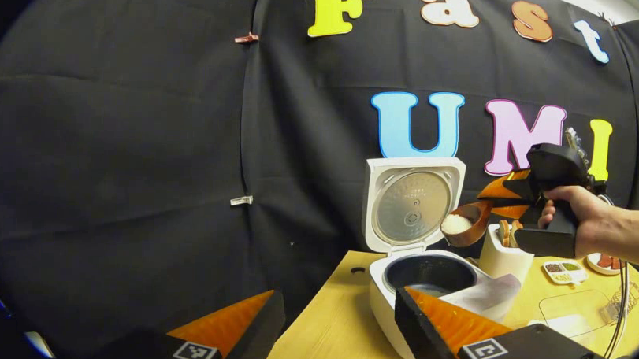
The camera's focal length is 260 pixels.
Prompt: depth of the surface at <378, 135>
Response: 0.864 metres

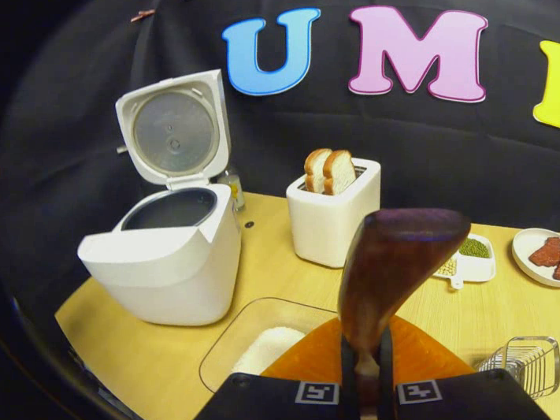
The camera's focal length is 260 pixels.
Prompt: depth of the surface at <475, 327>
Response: 0.254 metres

